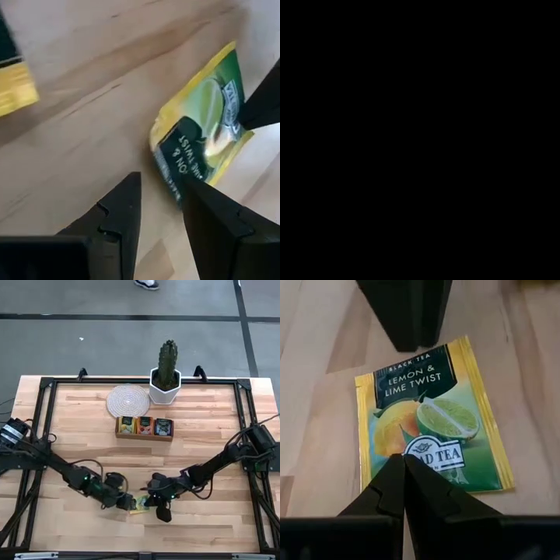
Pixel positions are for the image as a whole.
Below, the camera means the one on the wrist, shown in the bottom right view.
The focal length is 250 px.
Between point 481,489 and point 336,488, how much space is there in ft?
0.203

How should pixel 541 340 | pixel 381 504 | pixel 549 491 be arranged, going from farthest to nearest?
pixel 541 340
pixel 549 491
pixel 381 504

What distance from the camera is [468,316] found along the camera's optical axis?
0.424 ft

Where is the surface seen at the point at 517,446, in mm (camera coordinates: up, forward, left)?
(-10, 97, -35)

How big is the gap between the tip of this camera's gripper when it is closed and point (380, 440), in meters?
0.015

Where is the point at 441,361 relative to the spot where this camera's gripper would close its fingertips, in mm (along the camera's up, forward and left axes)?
(46, 11, -16)

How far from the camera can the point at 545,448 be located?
0.312 feet

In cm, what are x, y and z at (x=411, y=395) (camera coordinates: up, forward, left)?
(1.1, 11.6, 0.4)

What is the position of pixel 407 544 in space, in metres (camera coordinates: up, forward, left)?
(-0.047, 0.096, 0.005)

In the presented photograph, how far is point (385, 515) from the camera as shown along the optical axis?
0.057 metres

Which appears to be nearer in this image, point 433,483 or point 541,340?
point 433,483

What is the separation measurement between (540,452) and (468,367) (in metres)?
0.045

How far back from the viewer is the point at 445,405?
11.0 cm

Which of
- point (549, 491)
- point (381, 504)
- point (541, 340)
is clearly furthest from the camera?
point (541, 340)

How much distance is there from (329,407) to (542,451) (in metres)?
0.102

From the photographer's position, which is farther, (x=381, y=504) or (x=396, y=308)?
(x=396, y=308)

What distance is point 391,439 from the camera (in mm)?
109

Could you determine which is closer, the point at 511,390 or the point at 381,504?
the point at 381,504

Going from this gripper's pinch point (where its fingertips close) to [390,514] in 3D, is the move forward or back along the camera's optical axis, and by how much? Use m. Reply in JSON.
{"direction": "back", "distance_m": 0.052}

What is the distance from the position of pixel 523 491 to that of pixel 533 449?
16 mm

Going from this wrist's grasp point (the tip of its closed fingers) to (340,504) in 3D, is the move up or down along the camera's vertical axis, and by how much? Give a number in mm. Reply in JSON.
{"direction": "down", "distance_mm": 18}

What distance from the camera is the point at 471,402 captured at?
4.24 inches

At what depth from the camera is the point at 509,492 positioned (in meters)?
0.091

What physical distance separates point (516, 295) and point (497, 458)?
0.262 ft

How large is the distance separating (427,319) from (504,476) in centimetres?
8.1

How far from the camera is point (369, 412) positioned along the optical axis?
0.390 feet

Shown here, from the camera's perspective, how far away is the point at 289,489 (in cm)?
11.9
